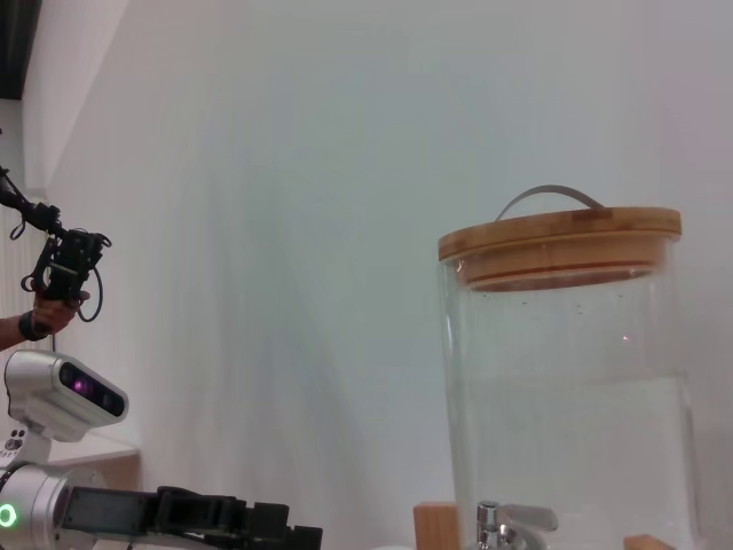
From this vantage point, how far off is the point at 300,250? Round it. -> It's about 114 cm away.
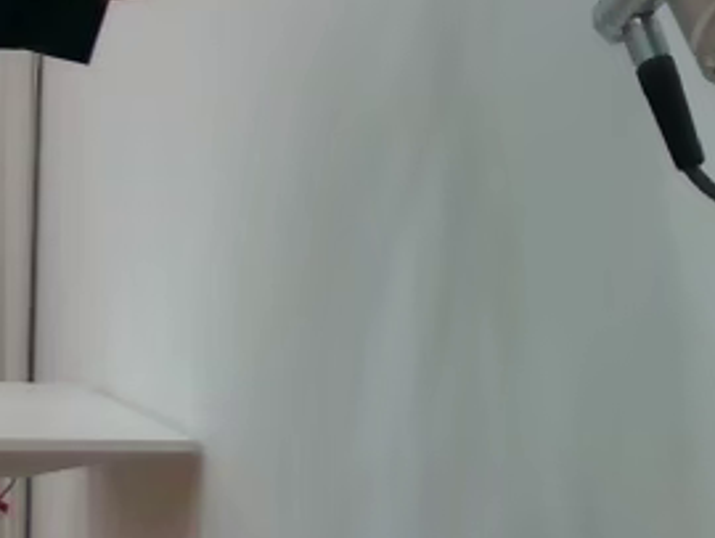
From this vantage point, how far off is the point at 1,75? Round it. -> It's about 312 cm away.
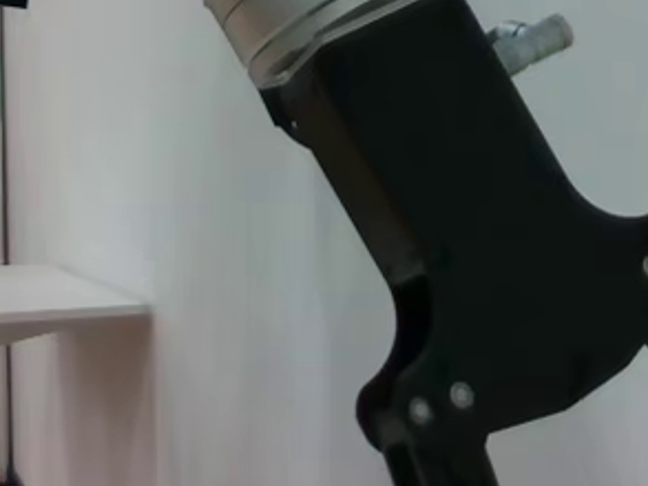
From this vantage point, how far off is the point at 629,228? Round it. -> It's about 33 cm away.
